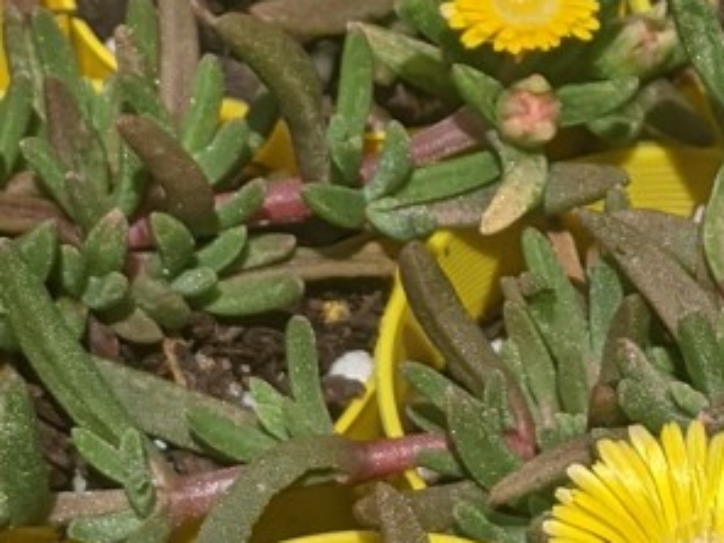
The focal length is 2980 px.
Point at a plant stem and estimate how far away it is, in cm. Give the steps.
Pixel: (294, 187)
Edge pixels: (130, 248), (480, 128)
Apparent span = sqrt((480 - 130)**2 + (248 - 128)**2) = 370 px
Real span ~ 5.6 cm
Distance = focal length * real span / apparent span = 2980 * 5.6 / 370 = 45.1 cm
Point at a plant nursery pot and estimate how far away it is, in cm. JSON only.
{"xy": [683, 199], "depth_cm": 46.6}
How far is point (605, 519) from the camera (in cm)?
38.3
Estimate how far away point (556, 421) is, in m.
0.42
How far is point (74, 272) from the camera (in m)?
0.43
